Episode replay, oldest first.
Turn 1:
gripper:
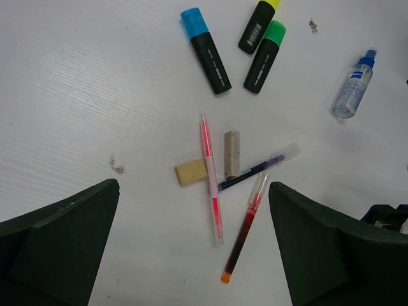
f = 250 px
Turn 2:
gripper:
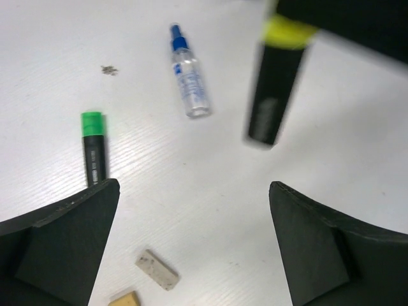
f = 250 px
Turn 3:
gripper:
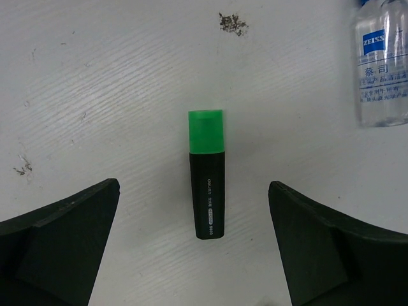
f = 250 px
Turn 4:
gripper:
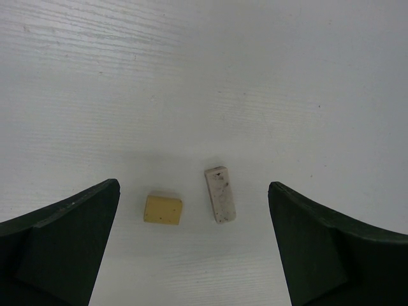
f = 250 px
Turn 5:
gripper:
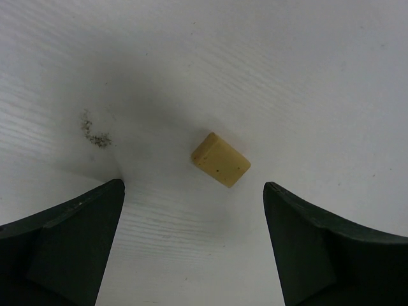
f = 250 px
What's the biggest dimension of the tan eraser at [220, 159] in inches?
1.3 inches

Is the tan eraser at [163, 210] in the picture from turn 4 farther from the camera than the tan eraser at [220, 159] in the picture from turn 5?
Yes

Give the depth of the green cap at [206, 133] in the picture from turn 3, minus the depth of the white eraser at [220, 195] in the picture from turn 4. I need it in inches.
-2.0 inches

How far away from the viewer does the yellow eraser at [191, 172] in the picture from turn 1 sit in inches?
11.1 inches

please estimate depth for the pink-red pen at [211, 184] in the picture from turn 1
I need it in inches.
11.2 inches

